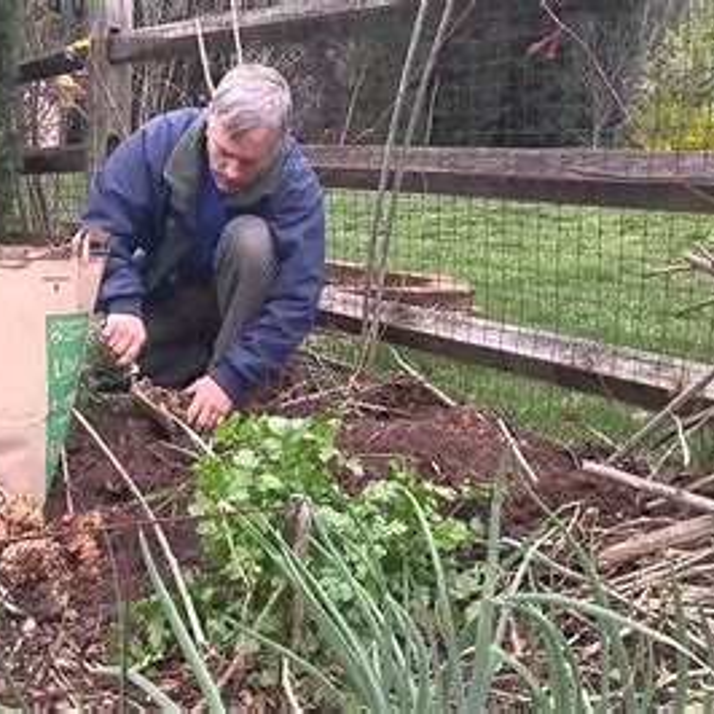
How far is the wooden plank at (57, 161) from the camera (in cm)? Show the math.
Endpoints: (19, 162), (86, 158)
True size ≈ 29.0 cm
Size in the image = √((86 - 19)² + (162 - 158)²) = 67 px
Focal length ≈ 1190 px
Depth = focal length × true size / size in the image = 1190 × 29.0 / 67 = 515.1 cm
